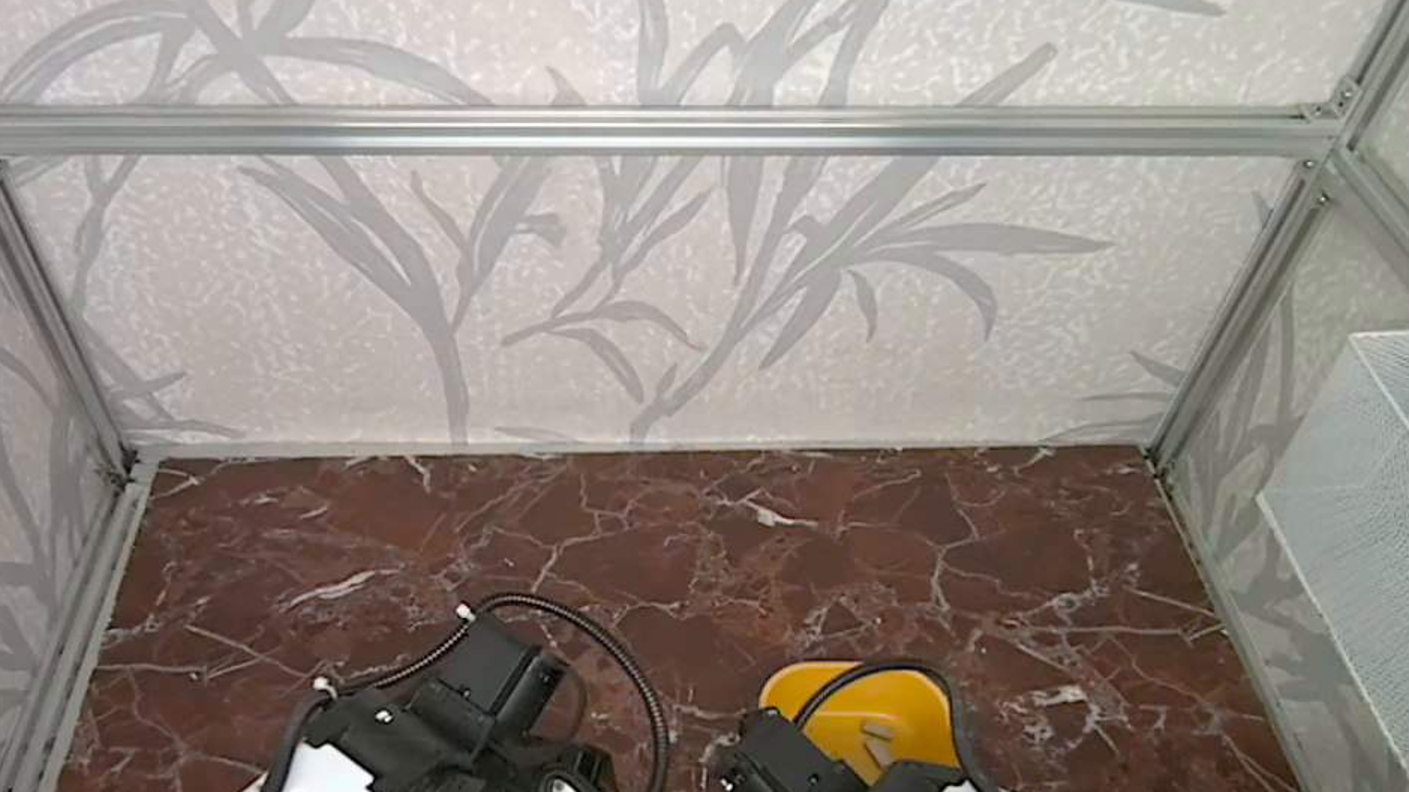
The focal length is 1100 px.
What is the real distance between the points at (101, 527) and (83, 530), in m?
0.019
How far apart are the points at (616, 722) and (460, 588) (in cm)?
22.2
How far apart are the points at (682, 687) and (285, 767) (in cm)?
54.9
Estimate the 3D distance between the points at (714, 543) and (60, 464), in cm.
69.9
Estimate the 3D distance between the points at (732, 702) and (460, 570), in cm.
31.1
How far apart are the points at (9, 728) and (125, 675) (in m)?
0.129
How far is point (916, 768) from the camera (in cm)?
66.4
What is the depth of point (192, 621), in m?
1.094
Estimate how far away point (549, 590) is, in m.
1.120
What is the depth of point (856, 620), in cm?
110.2
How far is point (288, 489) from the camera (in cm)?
120.7
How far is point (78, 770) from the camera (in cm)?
98.8
